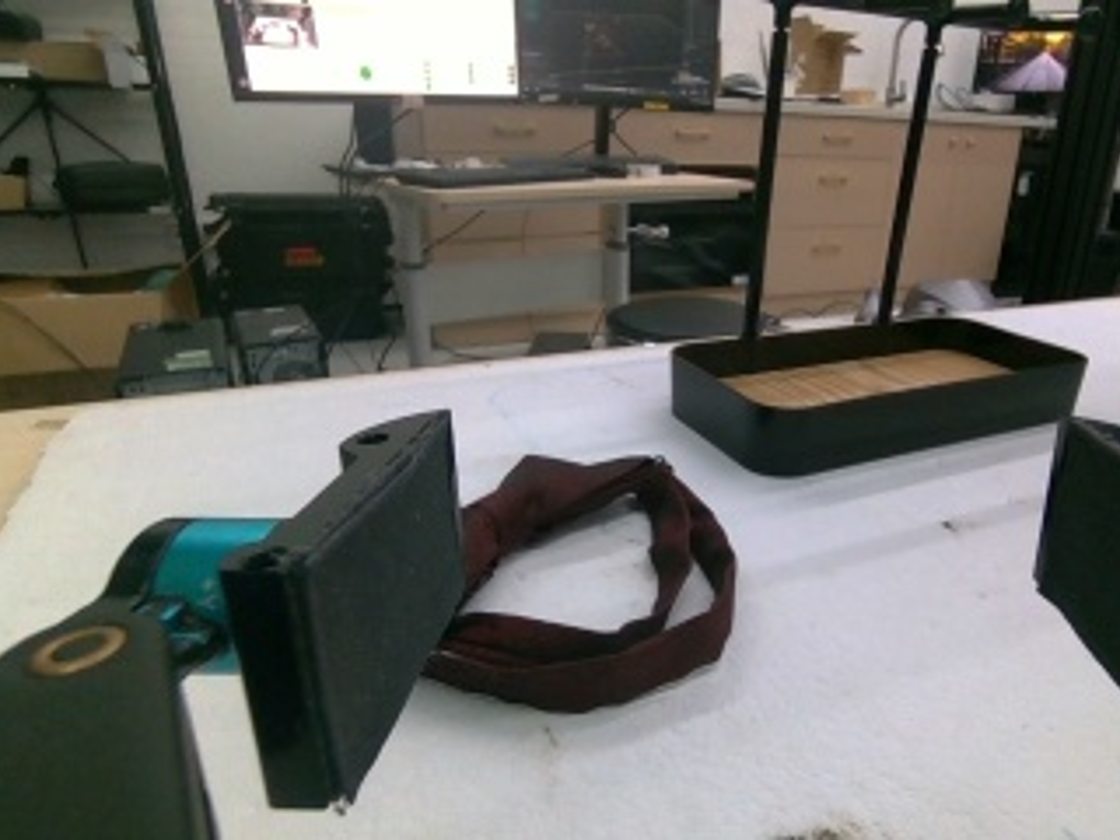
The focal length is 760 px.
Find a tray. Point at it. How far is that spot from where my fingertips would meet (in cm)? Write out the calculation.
Where the fingertips would meet: at (740, 470), depth ≈ 11.4 cm
Tray: at (901, 407), depth ≈ 32.4 cm
Ahead = object depth − fingertip depth = 32.4 − 11.4 = 21.0 cm
Right of the fingertips ≈ 8.6 cm
Down from the fingertips ≈ -1.3 cm
Total distance = √(ahead² + right² + down²) = √(21.0² + 8.6² + (-1.3)²) = 22.7 cm
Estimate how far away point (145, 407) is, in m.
0.360
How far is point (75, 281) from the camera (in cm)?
216.6
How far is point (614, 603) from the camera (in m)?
0.228
